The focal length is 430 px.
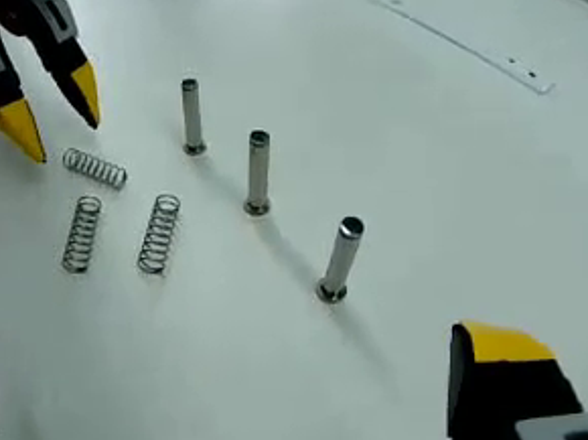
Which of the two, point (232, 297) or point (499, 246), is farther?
point (499, 246)

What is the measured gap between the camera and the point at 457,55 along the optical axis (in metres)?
0.456

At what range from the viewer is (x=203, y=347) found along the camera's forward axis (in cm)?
21.2

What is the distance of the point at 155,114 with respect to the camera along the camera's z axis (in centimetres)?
33.6

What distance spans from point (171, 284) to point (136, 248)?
3.5 centimetres

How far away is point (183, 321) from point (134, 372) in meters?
0.039

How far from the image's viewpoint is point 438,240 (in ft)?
0.895

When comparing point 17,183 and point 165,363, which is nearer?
point 165,363

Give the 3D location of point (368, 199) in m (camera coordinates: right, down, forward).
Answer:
(0.051, -0.013, 0.292)

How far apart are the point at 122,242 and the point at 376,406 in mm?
174

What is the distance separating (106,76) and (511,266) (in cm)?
38.8

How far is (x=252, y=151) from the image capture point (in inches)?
9.35

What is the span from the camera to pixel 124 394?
7.42 inches

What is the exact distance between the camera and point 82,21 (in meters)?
0.456

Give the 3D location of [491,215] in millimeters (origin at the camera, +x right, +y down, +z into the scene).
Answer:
(145, 3, 291)

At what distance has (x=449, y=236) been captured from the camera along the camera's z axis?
0.904ft

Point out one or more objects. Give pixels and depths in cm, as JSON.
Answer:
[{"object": "pins", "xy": [256, 173], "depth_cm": 25.0}]

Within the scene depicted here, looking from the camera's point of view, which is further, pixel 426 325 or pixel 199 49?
pixel 199 49
